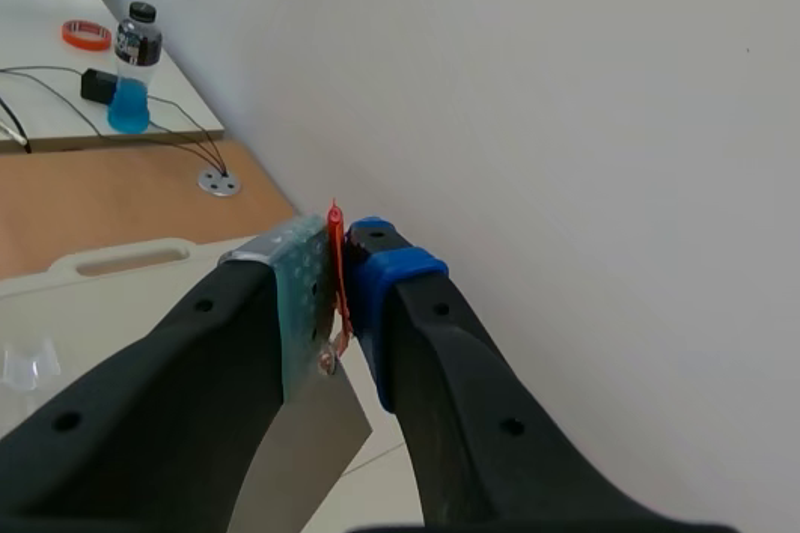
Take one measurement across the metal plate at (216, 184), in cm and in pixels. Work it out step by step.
Real size ≈ 7.1 cm
Endpoints: (200, 178), (240, 189)
Size in the image = sqrt((240 - 200)^2 + (189 - 178)^2) = 41 px
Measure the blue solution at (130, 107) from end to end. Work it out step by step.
Real size ≈ 9.4 cm
Endpoints: (125, 133), (136, 80)
Size in the image = sqrt((136 - 125)^2 + (133 - 80)^2) = 54 px
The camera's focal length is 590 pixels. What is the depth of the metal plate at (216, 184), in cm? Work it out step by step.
Distance from the camera = focal length * real size / size in the image = 590 * 7.1 / 41 = 102.2 cm
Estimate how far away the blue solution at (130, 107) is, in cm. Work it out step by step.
Distance from the camera = focal length * real size / size in the image = 590 * 9.4 / 54 = 102.7 cm
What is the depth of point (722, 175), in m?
0.540
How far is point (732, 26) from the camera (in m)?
0.511
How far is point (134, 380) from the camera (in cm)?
6.9
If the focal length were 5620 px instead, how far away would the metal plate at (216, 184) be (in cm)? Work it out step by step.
Distance from the camera = focal length * real size / size in the image = 5620 * 7.1 / 41 = 973.2 cm
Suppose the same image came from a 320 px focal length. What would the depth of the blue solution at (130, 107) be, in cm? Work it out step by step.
Distance from the camera = focal length * real size / size in the image = 320 * 9.4 / 54 = 55.7 cm
